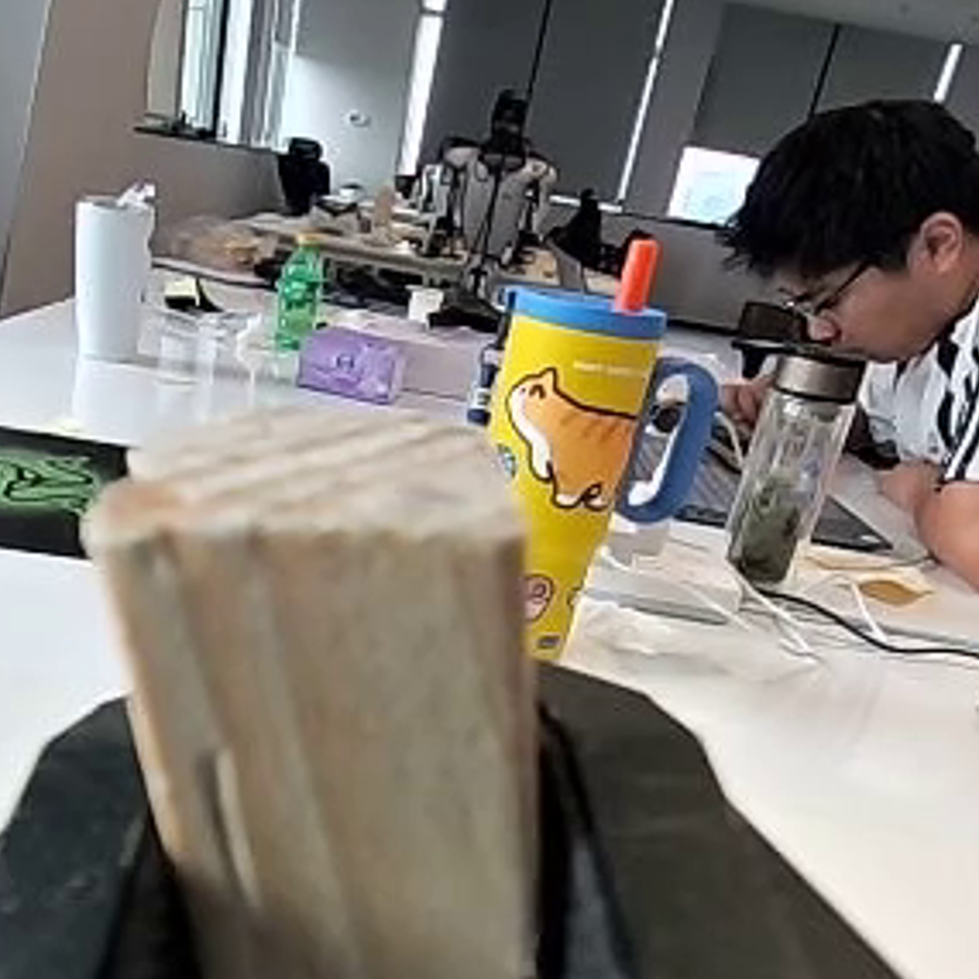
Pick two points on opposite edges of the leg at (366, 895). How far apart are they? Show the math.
True size ≈ 2.3 cm
Endpoints: (190, 913), (535, 878)
Apparent size = √((535 - 190)² + (913 - 878)²) = 347 px
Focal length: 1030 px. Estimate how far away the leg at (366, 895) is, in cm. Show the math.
Depth = focal length × true size / apparent size = 1030 × 2.3 / 347 = 6.8 cm
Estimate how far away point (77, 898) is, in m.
0.061
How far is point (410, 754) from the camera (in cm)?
6.3
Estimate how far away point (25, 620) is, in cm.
55.6
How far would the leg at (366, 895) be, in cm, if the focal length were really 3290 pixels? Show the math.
Depth = focal length × true size / apparent size = 3290 × 2.3 / 347 = 21.8 cm
